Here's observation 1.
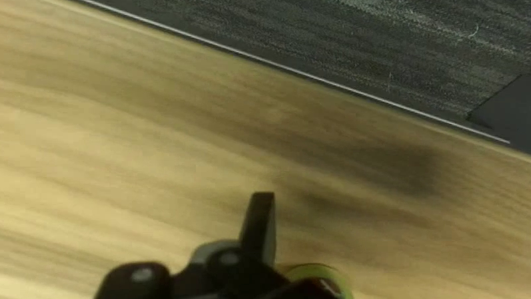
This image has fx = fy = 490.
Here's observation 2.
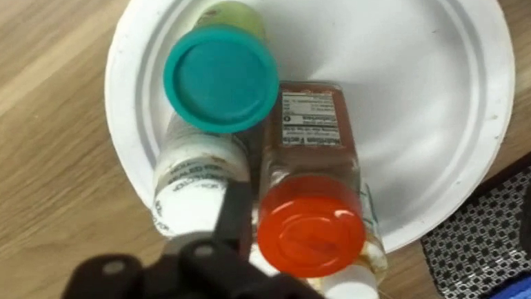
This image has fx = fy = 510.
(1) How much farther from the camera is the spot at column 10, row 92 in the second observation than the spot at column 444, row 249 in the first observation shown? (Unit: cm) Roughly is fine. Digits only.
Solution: 8
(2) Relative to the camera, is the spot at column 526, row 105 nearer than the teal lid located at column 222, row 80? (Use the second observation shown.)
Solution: No.
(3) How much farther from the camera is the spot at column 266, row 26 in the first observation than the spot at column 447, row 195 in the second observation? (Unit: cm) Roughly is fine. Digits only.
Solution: 92
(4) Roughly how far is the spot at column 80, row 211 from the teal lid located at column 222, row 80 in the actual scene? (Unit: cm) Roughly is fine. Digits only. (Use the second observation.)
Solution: 17
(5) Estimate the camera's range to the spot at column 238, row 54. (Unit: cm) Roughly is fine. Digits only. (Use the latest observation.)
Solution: 22
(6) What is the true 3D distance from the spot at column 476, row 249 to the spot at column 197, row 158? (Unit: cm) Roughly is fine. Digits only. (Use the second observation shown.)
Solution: 17
